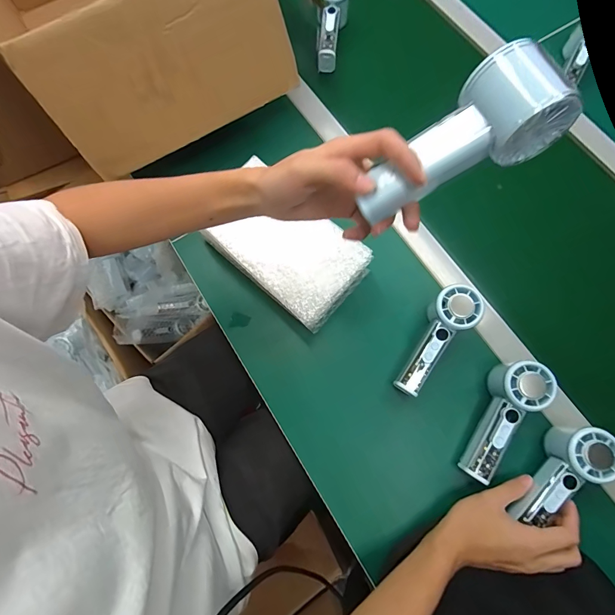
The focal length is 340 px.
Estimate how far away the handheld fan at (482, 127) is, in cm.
25.4
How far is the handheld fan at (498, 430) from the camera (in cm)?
41.6
